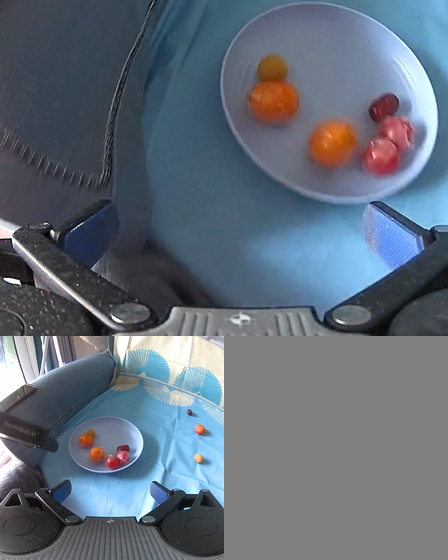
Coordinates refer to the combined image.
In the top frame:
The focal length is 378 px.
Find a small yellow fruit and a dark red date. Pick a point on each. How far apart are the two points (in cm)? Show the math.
Small yellow fruit: at (272, 66), depth ~ 32.2 cm
Dark red date: at (383, 106), depth ~ 31.5 cm
Difference across the image ~ 10.4 cm
Depth difference = 32.2 - 31.5 = 0.7 cm
Total distance = sqrt(difference across the image**2 + depth difference**2) = sqrt(10.4**2 + 0.7**2) = 10.4 cm
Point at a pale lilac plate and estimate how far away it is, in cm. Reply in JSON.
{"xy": [330, 38], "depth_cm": 35.6}
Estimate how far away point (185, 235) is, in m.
0.265
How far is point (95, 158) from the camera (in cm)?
22.2
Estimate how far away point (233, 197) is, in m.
0.283
